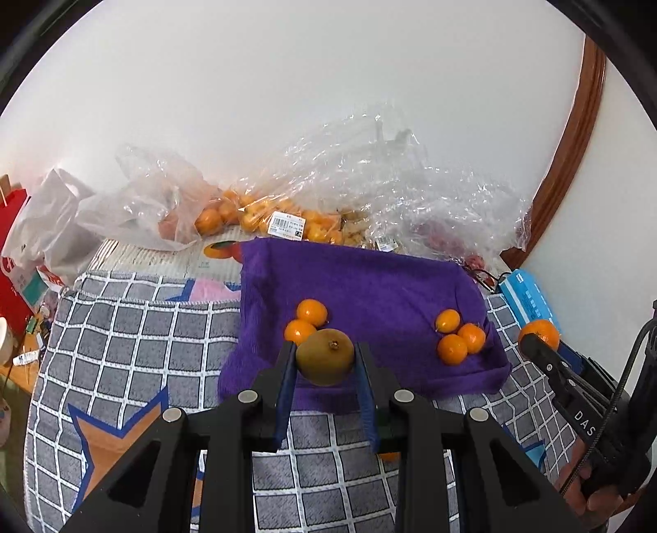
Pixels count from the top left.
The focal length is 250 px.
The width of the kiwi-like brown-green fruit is 1.0 inches.
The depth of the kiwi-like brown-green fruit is 4.1 inches.
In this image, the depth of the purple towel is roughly 14.0 inches.
